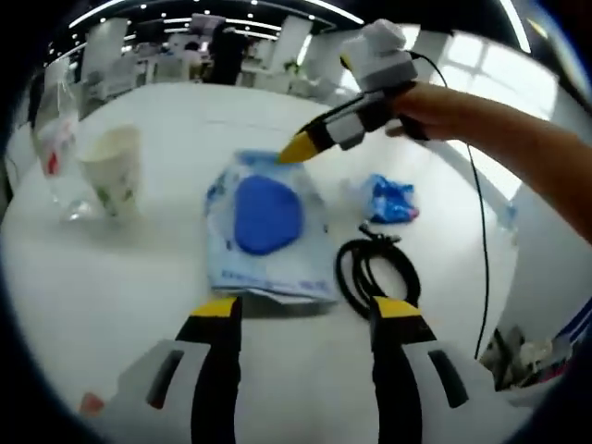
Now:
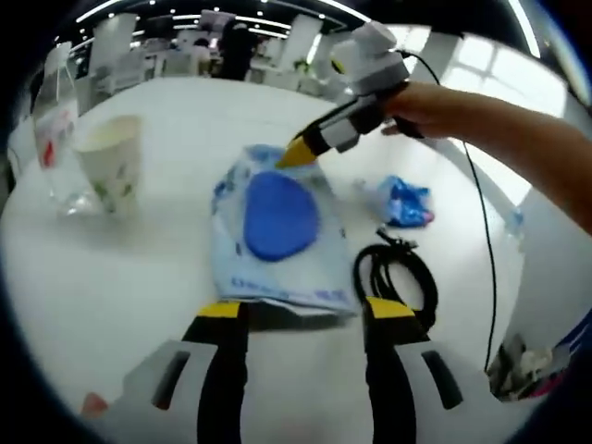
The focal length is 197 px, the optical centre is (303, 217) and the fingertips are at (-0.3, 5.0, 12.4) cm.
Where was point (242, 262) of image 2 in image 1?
[232, 257]
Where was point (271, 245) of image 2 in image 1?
[259, 241]
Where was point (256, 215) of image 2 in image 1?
[245, 214]
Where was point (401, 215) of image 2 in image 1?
[385, 212]
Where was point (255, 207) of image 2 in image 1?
[244, 208]
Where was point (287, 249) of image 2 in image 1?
[273, 244]
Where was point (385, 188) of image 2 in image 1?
[368, 186]
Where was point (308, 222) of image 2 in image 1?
[293, 219]
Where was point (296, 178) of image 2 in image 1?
[282, 180]
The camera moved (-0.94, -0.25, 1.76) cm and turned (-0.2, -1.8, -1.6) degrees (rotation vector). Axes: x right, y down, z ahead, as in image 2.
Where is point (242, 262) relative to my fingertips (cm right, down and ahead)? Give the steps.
Same point in image 1: (232, 257)
Lens distortion: small
Without the rotation = (232, 257) rotated by (0.2, 1.8, 1.6) degrees = (238, 254)
Parallax in y = 254 - 262 = -8 px, too small to triangulate
Depth ≈ 13.8 cm
Right of the camera ≈ -4.5 cm
Down from the camera ≈ 3.4 cm
Offset = (right, down, depth) - fingertips = (-4.5, 3.4, 13.8) - (-0.3, 5.0, 12.4) = (-4.2, -1.6, 1.4) cm
Between the fingers? maybe
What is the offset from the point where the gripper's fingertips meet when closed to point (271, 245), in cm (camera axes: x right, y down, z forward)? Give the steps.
Same point in image 1: (259, 241)
Lens distortion: small
Without the rotation = (259, 241) rotated by (0.2, 1.8, 1.6) degrees = (265, 239)
Parallax in x = 265 - 271 = -6 px, too small to triangulate
Depth ≈ 15.7 cm
Right of the camera = (x - centre x) · depth / focal length = (271 - 303) · 15.7 / 197 = -2.6 cm
Down from the camera = (y - centre y) · depth / focal length = (245 - 217) · 15.7 / 197 = 2.2 cm
Offset = (right, down, depth) - fingertips = (-2.6, 2.2, 15.7) - (-0.3, 5.0, 12.4) = (-2.3, -2.8, 3.3) cm
Between the fingers? no
